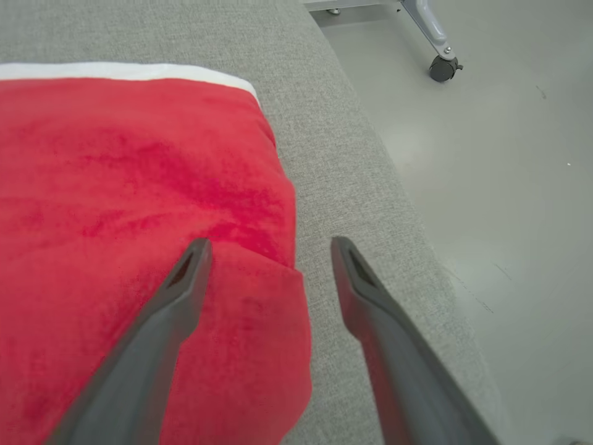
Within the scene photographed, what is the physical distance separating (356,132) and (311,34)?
0.254ft

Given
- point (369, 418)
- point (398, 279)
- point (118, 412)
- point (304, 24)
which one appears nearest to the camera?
point (118, 412)

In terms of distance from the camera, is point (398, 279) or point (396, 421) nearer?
point (396, 421)

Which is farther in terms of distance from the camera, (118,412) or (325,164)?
(325,164)

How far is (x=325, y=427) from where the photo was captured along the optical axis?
0.13 meters

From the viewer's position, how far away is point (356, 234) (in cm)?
16.8

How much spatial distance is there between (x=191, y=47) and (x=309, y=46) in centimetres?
8.1

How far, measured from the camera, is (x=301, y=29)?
0.666 ft

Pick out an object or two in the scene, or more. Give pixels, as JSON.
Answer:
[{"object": "folded red garment", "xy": [47, 217]}, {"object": "floor", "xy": [542, 185]}]

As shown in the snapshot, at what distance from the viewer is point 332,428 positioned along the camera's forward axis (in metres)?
0.13

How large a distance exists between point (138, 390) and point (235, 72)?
164mm

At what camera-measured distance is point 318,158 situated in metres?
0.17

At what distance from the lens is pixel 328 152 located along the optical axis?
0.18 meters

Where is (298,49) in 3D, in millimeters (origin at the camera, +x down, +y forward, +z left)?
(-113, 199, -1)

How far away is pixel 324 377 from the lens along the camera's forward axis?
0.445ft

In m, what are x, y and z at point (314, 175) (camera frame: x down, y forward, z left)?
(-0.025, 0.170, -0.009)

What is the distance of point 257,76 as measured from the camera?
0.17m

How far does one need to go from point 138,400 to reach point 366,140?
0.18 m
